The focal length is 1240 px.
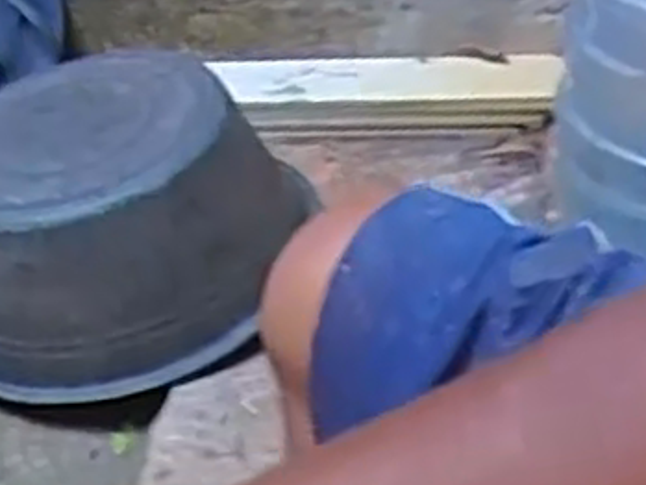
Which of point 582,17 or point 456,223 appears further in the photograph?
point 582,17

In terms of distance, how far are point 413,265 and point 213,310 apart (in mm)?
673

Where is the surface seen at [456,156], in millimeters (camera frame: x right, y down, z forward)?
(150, -101, 1498)

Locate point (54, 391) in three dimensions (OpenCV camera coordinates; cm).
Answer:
(-26.4, 14.7, 120.0)

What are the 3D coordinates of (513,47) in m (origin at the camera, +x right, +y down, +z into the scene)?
(0.222, -0.235, 1.549)

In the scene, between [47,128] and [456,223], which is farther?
[47,128]

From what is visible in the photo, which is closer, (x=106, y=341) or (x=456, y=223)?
(x=456, y=223)

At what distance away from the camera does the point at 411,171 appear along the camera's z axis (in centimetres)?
149.7

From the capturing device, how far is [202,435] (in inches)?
44.66

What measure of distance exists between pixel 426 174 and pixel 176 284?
42.0 centimetres

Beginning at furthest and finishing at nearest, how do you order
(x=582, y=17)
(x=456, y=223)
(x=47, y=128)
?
(x=47, y=128) → (x=582, y=17) → (x=456, y=223)

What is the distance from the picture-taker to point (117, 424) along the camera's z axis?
47.66 inches

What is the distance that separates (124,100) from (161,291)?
0.221 meters

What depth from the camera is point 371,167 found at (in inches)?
58.96

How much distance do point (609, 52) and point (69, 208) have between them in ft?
1.627

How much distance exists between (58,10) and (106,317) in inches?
20.23

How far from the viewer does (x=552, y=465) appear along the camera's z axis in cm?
32.5

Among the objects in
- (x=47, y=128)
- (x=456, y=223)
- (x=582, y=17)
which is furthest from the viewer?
(x=47, y=128)

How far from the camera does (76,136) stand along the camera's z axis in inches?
48.16

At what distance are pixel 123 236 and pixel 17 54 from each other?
1.560 ft

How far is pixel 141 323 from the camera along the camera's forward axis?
1.190 meters

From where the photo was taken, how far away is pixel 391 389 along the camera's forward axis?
54.1 cm

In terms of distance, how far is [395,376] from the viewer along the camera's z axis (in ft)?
1.775
